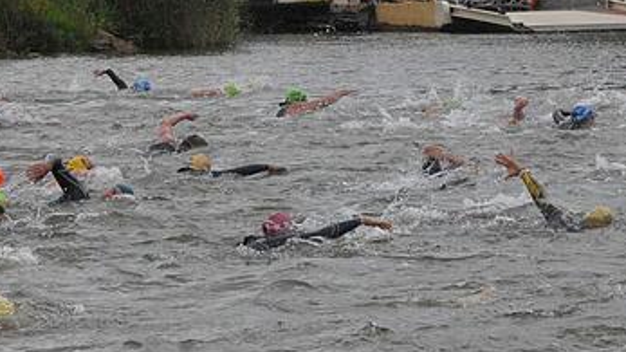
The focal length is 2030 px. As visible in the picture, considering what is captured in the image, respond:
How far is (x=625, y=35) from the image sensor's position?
43.7 m

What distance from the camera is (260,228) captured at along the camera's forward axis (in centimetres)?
1560

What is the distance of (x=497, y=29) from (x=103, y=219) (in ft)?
101

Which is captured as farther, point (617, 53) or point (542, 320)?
point (617, 53)

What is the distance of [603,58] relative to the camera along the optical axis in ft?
115

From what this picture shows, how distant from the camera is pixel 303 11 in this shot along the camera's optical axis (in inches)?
1907

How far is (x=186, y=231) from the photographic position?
50.9ft

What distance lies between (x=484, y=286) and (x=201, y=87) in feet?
56.6

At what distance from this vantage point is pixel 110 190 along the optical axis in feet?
55.9

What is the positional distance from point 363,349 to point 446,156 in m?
6.56

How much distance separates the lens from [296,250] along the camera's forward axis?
47.0 feet

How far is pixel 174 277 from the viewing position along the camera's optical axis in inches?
538

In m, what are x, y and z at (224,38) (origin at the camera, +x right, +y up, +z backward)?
(-1.79, 2.78, -41.24)

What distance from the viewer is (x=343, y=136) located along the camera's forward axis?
22.1 metres

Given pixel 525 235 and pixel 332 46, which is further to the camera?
pixel 332 46

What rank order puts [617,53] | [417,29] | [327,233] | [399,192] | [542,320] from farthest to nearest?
[417,29]
[617,53]
[399,192]
[327,233]
[542,320]

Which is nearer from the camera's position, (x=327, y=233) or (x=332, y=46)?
(x=327, y=233)

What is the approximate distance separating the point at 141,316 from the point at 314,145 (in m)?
9.23

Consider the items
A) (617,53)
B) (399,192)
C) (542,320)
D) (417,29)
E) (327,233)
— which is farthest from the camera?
(417,29)

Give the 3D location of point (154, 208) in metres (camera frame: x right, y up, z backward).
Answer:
(-1.29, -0.26, -16.71)

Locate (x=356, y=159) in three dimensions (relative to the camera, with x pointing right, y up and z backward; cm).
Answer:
(42, 16, -1994)

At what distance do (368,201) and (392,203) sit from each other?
0.30 metres

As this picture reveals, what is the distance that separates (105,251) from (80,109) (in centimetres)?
1171
